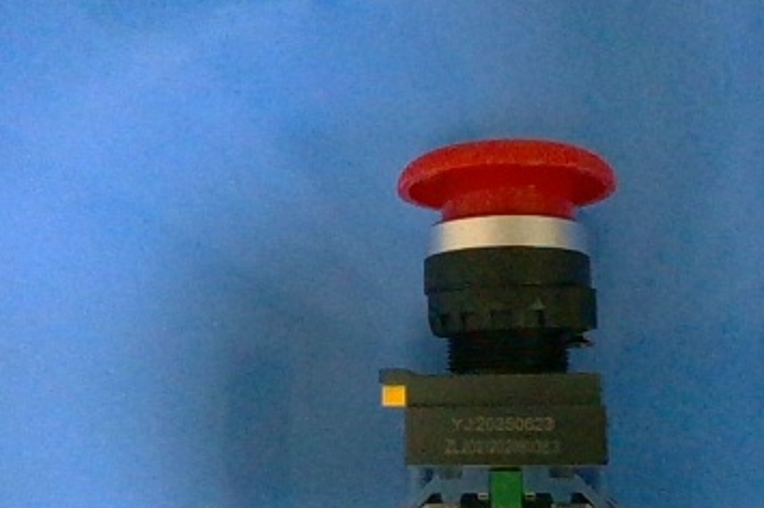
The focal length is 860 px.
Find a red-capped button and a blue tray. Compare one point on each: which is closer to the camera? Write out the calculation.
Red-capped button: at (511, 175), depth ~ 13.3 cm
Blue tray: at (108, 246), depth ~ 17.5 cm
Compare the depths: 13.3 < 17.5
Answer: red-capped button
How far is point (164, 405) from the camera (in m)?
0.170
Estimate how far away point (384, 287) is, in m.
0.170
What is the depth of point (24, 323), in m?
0.174
